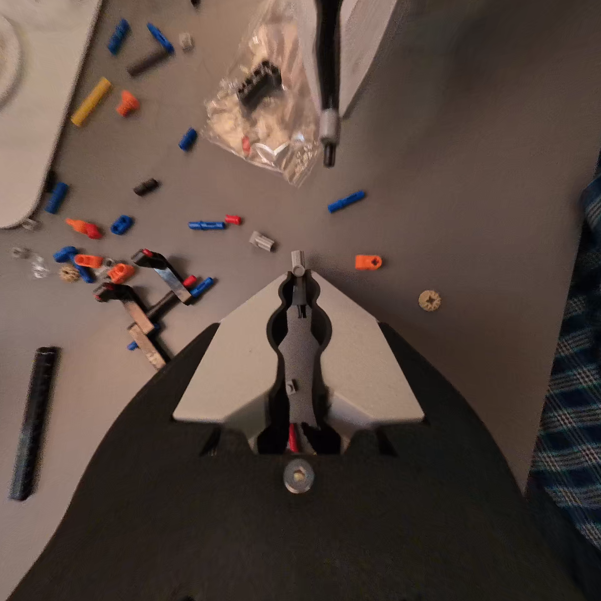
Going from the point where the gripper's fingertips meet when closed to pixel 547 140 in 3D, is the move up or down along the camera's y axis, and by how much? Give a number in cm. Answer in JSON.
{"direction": "up", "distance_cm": 8.3}

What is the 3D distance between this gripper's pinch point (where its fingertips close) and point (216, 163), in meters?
0.101

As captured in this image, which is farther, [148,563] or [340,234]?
[340,234]

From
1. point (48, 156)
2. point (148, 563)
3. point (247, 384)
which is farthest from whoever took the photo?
point (48, 156)

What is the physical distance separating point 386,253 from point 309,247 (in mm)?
49

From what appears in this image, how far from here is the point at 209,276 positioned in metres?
0.171

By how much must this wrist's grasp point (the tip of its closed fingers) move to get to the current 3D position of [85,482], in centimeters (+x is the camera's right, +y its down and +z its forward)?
(-4.4, 5.3, -10.0)

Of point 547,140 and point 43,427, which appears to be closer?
point 547,140

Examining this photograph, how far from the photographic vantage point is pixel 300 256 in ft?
0.480

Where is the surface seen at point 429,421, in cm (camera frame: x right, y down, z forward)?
(3.2, 3.0, 6.3)

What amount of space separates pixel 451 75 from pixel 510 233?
10.9cm

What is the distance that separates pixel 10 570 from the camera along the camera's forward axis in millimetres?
172

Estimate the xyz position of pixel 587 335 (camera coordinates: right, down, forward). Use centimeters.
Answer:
(17.9, 2.2, 15.7)

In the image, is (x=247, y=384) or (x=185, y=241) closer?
(x=247, y=384)

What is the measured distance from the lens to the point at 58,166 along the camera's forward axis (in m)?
0.186

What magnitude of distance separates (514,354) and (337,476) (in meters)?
0.157

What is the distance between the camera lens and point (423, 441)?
0.058 meters

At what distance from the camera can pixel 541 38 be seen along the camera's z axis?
158 mm

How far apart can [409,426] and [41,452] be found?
248 mm

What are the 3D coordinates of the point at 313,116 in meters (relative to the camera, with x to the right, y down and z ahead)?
(0.009, -0.123, 0.169)

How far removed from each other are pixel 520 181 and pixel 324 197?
0.120 meters

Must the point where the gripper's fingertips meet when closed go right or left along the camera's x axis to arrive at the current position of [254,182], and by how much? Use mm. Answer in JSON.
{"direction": "left", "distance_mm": 32}

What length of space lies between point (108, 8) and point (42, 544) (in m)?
0.386

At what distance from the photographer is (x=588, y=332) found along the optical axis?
15.7 cm

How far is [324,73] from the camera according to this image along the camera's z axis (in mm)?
94

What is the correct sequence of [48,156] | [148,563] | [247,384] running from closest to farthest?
[148,563] < [247,384] < [48,156]

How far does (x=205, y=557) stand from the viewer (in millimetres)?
40
